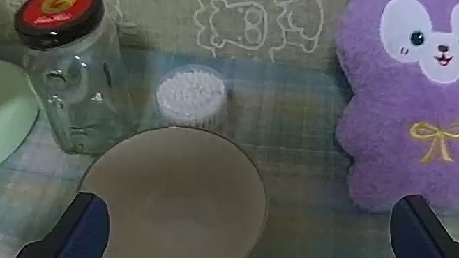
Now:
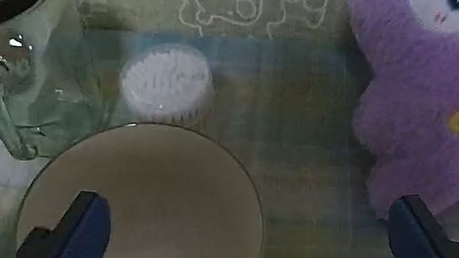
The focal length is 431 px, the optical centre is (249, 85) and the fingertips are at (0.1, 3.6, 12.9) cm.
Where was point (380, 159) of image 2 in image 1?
[357, 159]
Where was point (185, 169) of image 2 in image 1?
[206, 162]
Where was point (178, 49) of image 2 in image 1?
[200, 69]
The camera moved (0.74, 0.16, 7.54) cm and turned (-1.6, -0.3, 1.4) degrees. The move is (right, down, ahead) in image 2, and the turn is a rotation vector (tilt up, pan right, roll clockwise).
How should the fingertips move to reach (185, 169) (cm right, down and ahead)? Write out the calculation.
In image 1: (206, 162)
Lens distortion: too large to triangulate
Estimated depth ≈ 22.7 cm
Right of the camera = (x - centre x) * depth / focal length = (185 - 249) * 22.7 / 431 = -3.4 cm
Down from the camera = (y - centre y) * depth / focal length = (169 - 85) * 22.7 / 431 = 4.4 cm
From the fingertips = (right, down, depth) - fingertips = (-3.4, 4.4, 22.7) - (0.1, 3.6, 12.9) = (-3.5, 0.8, 9.8) cm
Between the fingers? no
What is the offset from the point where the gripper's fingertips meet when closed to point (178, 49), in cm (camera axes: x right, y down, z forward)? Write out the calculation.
In image 1: (200, 69)
Lens distortion: small
Corrected for the turn = (200, 69) rotated by (1.6, 0.3, -1.4) degrees = (202, 58)
Shift in x = 202 - 178 = 24 px
Pixels from centre = 202 - 249 = -47 px
Depth = (focal length * move right - pixels from centre * move ahead) / shift = (431 * 0.74 - (-47) * 7.54) / 24 = (318.94 - (-354.38)) / 24 = 673.32 / 24 = 28.1 cm
Right of the camera = (x - centre x) * depth / focal length = (178 - 249) * 28.1 / 431 = -4.6 cm
Down from the camera = (y - centre y) * depth / focal length = (49 - 85) * 28.1 / 431 = -2.3 cm
From the fingertips = (right, down, depth) - fingertips = (-4.6, -2.3, 28.1) - (0.1, 3.6, 12.9) = (-4.7, -5.9, 15.2) cm
Between the fingers? no
